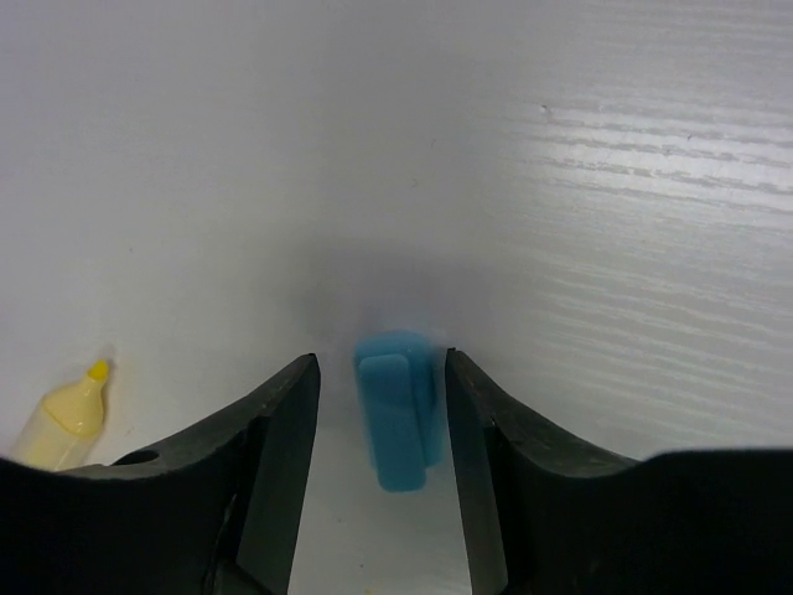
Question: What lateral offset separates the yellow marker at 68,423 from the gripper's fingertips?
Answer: Just about 112mm to the left.

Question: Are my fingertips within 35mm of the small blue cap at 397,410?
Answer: yes

